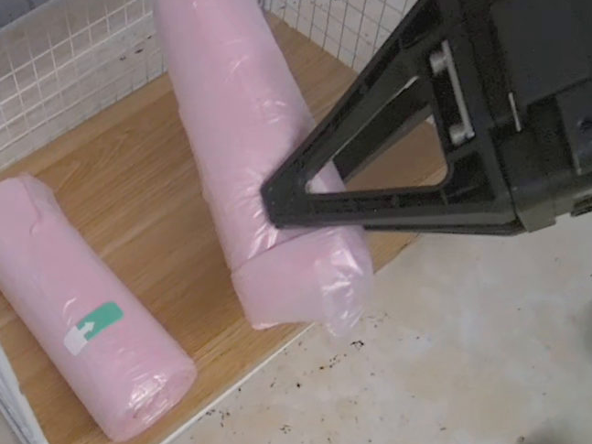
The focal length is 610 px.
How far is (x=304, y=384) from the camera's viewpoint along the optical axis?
0.313m

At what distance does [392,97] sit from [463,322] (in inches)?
6.51

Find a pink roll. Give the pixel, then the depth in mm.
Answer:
(241, 100), 247 mm

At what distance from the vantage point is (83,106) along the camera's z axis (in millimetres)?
392

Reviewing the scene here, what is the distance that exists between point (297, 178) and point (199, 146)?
45 millimetres

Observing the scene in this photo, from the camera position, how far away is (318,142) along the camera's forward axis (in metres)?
0.227

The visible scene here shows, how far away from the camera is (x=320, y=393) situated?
31.1 centimetres

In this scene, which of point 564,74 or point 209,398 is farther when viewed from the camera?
point 209,398

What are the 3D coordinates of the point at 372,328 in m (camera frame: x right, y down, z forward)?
(0.037, 0.054, 0.339)

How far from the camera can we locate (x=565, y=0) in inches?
7.38

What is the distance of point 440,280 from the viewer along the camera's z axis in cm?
36.4

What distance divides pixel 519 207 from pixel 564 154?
0.015 meters

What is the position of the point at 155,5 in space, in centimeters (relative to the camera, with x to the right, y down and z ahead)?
(-5.9, -8.1, 26.5)

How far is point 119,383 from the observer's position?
23.8 centimetres

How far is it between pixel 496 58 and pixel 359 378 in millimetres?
171

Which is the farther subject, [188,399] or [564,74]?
[188,399]

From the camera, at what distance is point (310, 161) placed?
0.227m
